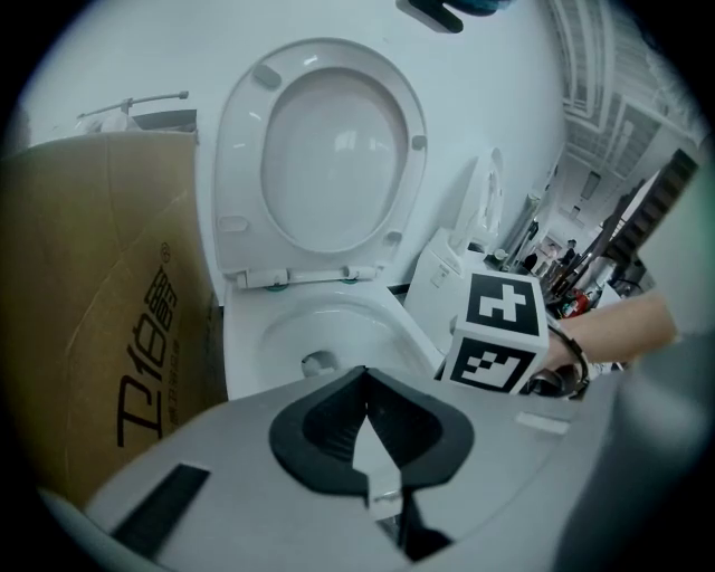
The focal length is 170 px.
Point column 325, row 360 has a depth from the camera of 47 centimeters.
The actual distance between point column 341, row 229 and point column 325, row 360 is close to 37 centimeters.
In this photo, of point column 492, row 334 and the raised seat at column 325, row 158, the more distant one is the raised seat at column 325, row 158.
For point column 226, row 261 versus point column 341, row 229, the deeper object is point column 341, row 229.
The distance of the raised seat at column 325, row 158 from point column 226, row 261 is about 22 centimeters.
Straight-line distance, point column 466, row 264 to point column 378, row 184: 65 centimeters.
